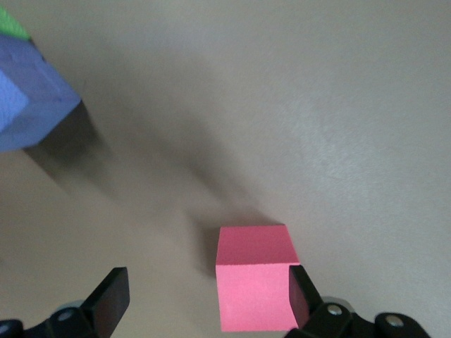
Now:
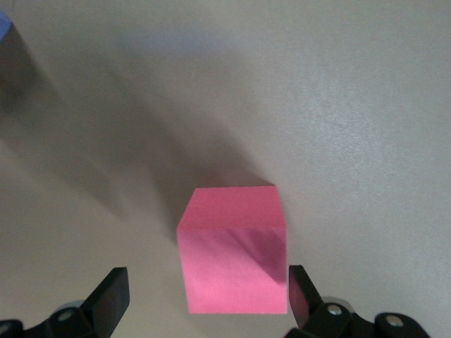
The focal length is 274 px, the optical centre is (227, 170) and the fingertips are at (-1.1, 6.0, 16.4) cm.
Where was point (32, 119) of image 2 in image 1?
[90, 169]
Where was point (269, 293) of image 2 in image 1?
[285, 314]
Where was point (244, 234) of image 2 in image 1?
[266, 268]
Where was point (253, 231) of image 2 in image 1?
[272, 265]
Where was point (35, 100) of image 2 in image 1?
[95, 154]
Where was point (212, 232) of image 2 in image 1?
[242, 267]
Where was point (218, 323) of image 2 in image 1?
out of view
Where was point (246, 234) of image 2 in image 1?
[267, 268]
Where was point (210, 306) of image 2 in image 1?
[238, 325]
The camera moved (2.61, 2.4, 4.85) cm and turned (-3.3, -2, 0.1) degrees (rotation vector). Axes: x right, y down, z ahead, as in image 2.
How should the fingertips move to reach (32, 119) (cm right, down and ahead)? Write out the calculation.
Same point in image 1: (90, 169)
Lens distortion: small
Without the rotation = (90, 169) rotated by (3.3, 2, -0.1) degrees = (102, 154)
Disparity in x = 102 - 32 = 70 px
Pixels from centre = 102 - 227 = -125 px
Depth = (focal length * move right - pixels from centre * move ahead) / disparity = (274 * 2.61 - (-125) * 4.85) / 70 = (715.14 - (-606.25)) / 70 = 1321.39 / 70 = 18.9 cm
Right of the camera ≈ -13.6 cm
Down from the camera ≈ -3.6 cm
Offset = (right, down, depth) - fingertips = (-13.6, -3.6, 18.9) - (-1.1, 6.0, 16.4) = (-12.5, -9.6, 2.5) cm
Between the fingers? no
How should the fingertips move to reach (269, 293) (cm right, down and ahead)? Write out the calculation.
Same point in image 1: (285, 314)
Lens distortion: small
Without the rotation = (285, 314) rotated by (3.3, 2, -0.1) degrees = (294, 295)
Disparity in x = 294 - 269 = 25 px
Pixels from centre = 294 - 227 = 67 px
Depth = (focal length * move right - pixels from centre * move ahead) / disparity = (274 * 2.61 - 67 * 4.85) / 25 = (715.14 - 324.95) / 25 = 390.19 / 25 = 15.6 cm
Right of the camera = (x - centre x) * depth / focal length = (269 - 227) * 15.6 / 274 = 2.4 cm
Down from the camera = (y - centre y) * depth / focal length = (293 - 170) * 15.6 / 274 = 7.0 cm
Offset = (right, down, depth) - fingertips = (2.4, 7.0, 15.6) - (-1.1, 6.0, 16.4) = (3.5, 1.0, -0.8) cm
Between the fingers? maybe
